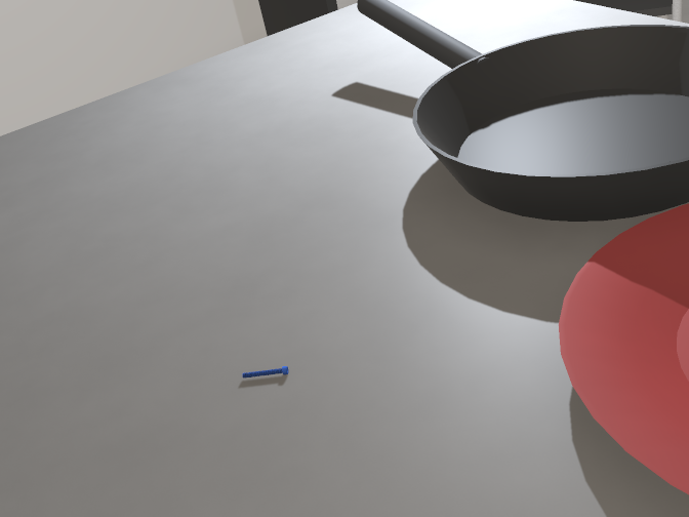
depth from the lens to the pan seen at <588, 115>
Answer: 618 mm
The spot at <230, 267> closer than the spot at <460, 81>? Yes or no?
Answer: yes
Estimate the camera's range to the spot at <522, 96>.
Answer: 657 mm
